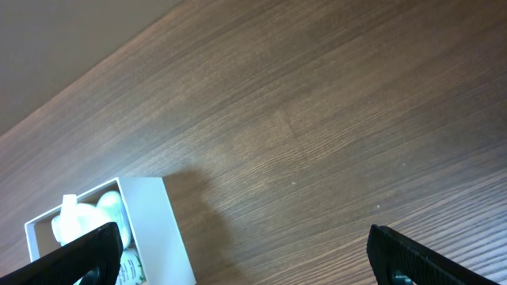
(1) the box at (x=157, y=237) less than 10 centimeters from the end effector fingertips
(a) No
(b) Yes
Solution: (a) No
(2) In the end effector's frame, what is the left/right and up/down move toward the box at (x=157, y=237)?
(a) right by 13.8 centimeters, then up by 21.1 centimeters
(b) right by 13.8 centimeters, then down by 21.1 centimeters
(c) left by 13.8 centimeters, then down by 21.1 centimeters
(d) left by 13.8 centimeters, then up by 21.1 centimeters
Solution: (c) left by 13.8 centimeters, then down by 21.1 centimeters
